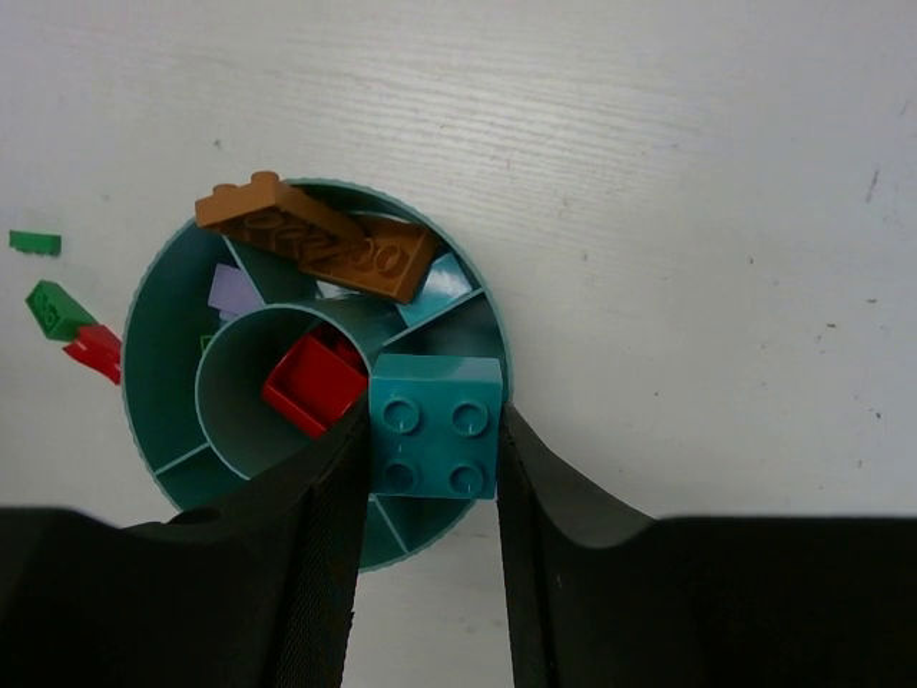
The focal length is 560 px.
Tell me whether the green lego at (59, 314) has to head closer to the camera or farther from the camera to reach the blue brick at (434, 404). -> closer
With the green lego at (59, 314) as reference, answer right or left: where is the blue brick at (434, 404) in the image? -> right
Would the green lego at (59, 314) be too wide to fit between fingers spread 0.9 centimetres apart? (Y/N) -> Y
